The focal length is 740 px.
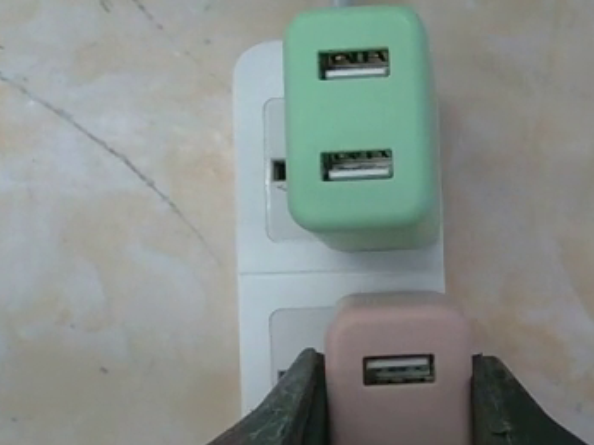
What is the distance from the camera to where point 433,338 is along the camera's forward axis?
0.126 meters

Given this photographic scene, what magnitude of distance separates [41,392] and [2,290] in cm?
2.9

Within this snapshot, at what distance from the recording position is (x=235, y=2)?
0.703ft

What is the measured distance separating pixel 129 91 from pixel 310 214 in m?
0.101

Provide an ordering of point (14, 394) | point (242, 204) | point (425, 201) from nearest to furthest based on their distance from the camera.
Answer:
point (425, 201), point (242, 204), point (14, 394)

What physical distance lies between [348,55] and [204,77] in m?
0.086

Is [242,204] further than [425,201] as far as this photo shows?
Yes

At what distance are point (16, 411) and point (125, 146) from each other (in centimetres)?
7.7

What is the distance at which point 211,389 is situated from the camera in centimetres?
20.8

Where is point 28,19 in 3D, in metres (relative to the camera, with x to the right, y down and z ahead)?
(-0.070, -0.054, 0.218)

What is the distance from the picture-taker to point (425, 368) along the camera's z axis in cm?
12.6

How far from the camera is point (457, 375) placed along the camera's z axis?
124 mm

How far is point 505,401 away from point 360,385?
28mm

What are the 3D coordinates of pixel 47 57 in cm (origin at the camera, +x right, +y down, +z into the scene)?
(-6.5, -4.4, 21.7)

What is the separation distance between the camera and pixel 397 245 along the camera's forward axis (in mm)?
142

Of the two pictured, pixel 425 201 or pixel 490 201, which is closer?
pixel 425 201

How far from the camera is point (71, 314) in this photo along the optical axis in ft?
0.696

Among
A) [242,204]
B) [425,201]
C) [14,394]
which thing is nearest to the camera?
[425,201]

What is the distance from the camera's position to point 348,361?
0.127 m

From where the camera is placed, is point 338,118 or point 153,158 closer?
point 338,118

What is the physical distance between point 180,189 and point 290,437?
0.123m

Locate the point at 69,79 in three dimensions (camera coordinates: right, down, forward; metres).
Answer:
(-0.060, -0.038, 0.216)

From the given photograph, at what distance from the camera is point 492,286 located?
204 millimetres
